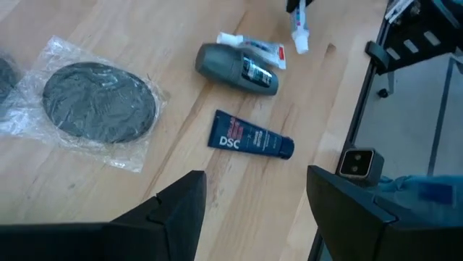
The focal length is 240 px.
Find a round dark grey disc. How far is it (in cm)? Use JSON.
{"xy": [98, 101], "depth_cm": 22.8}
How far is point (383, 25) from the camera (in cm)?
44.1
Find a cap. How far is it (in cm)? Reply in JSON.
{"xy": [286, 148], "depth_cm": 28.9}
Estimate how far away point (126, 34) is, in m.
0.25
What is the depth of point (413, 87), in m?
1.87
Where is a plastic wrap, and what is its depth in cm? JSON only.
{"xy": [81, 105], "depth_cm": 22.2}
